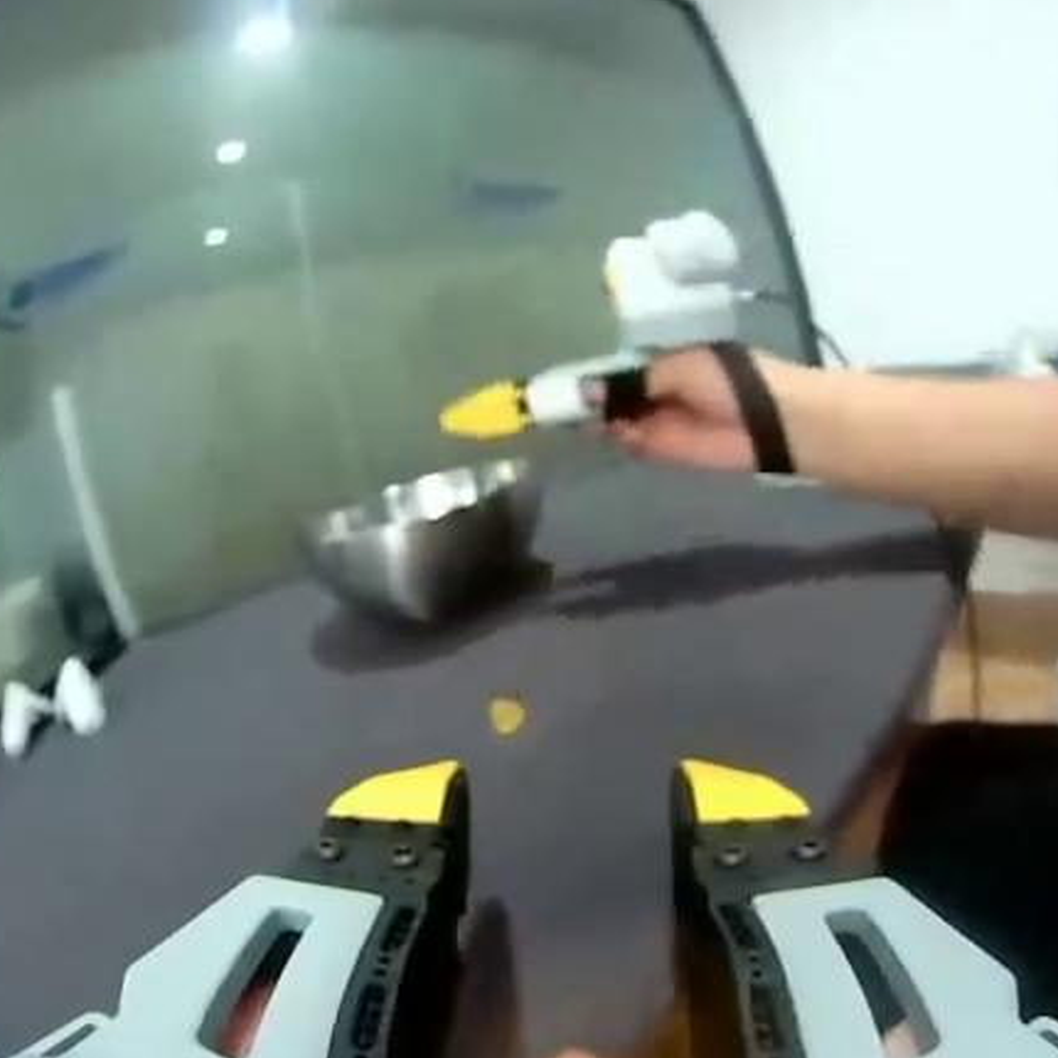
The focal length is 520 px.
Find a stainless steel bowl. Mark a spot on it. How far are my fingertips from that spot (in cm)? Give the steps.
Where the fingertips would meet: pixel (561, 720), depth ≈ 12.4 cm
Stainless steel bowl: pixel (404, 554), depth ≈ 30.6 cm
Forward = object depth - fingertip depth = 30.6 - 12.4 = 18.2 cm
Right of the fingertips ≈ -9.9 cm
Down from the fingertips ≈ -2.9 cm
Total distance = √(forward² + right² + down²) = √(18.2² + (-9.9)² + (-2.9)²) = 20.9 cm
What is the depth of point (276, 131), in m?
0.57
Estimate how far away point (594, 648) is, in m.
0.28
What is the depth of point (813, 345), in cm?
149.1
